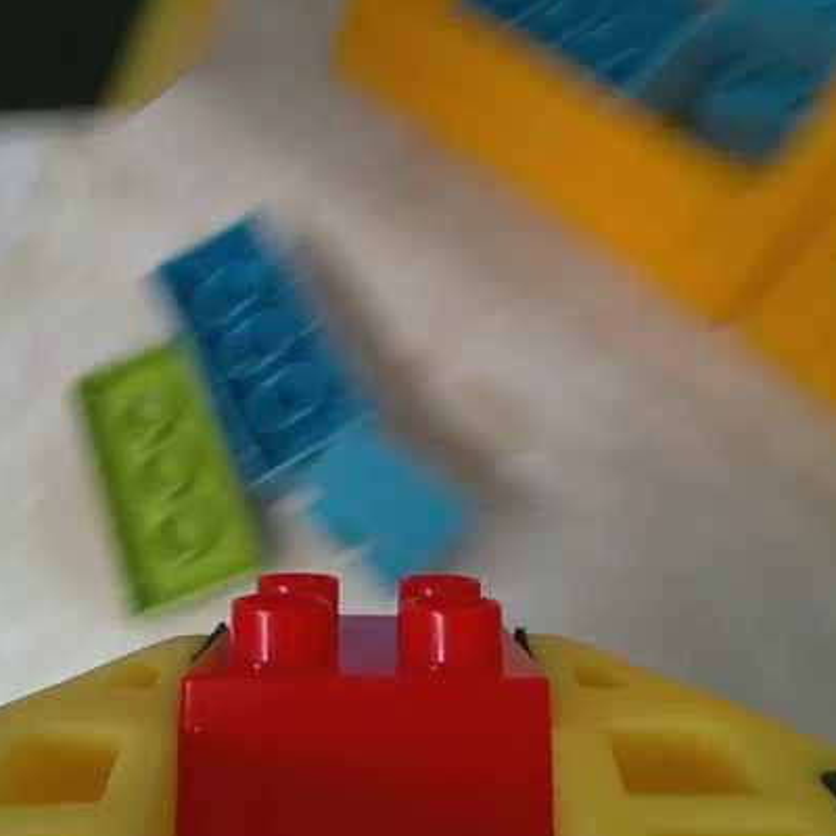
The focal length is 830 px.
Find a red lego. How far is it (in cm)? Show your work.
Location: (350, 740)
Endpoints: (180, 721), (548, 721)
Span in pixels = 548 − 180 = 368 px
Actual span ≈ 3.1 cm
Depth = focal length × actual span ÷ span in pixels = 830 × 3.1 ÷ 368 = 7.0 cm
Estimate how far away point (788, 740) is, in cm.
6.7
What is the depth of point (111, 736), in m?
0.070
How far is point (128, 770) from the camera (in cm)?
6.4
